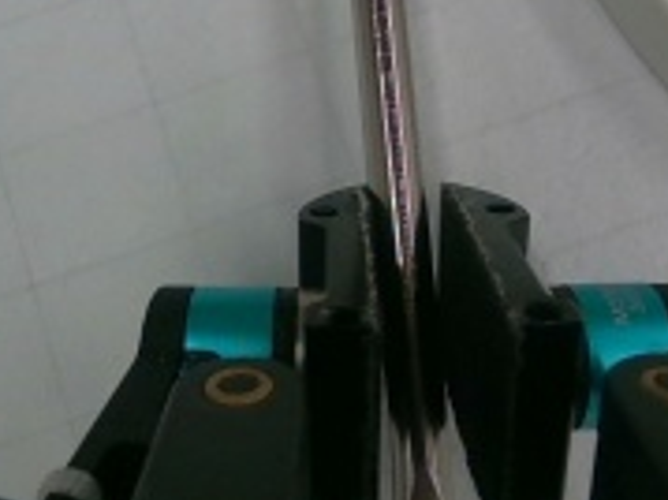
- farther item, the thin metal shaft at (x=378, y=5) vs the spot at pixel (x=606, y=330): The thin metal shaft at (x=378, y=5)
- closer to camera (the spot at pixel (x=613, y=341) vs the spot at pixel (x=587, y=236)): The spot at pixel (x=613, y=341)
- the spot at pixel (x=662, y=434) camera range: 2.4 inches
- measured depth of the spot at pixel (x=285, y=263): 4.4 inches
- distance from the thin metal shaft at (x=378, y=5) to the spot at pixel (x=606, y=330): 2.4 inches
